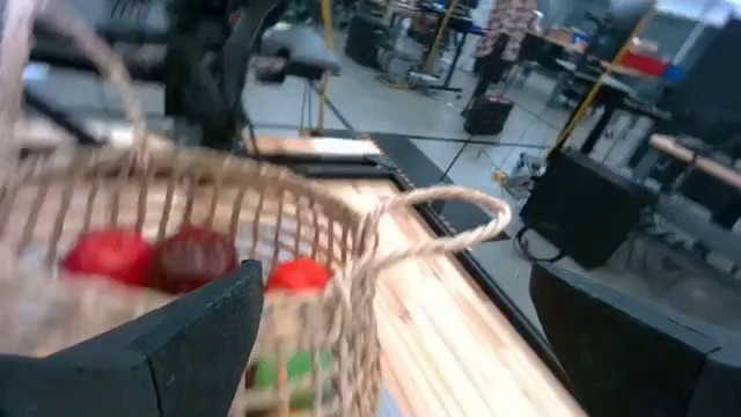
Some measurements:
**With x right, y down, z forward as the camera axes, give the position of the large red apple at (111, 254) relative to the gripper's fingertips in mm.**
-228, 17, 205

